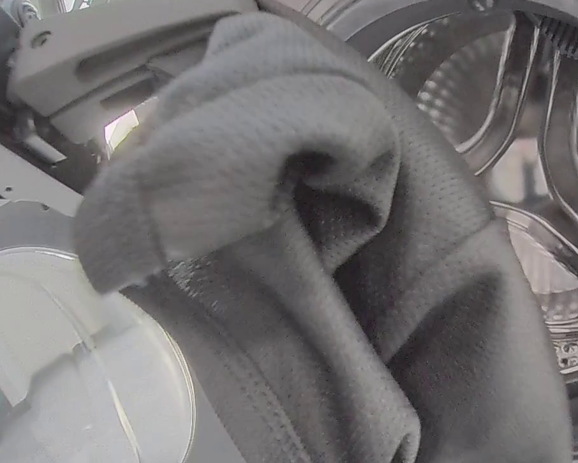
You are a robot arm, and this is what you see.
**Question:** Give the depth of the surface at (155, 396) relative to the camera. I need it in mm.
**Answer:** It's about 259 mm away.

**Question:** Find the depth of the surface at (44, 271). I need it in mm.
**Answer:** About 270 mm from the camera.

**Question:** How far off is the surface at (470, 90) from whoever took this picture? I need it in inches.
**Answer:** Roughly 15.4 in from the viewpoint.

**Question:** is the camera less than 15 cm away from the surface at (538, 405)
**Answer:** yes

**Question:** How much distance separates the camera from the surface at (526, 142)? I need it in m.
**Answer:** Depth: 0.342 m.

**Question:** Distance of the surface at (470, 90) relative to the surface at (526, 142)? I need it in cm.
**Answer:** The distance is about 10.3 cm.

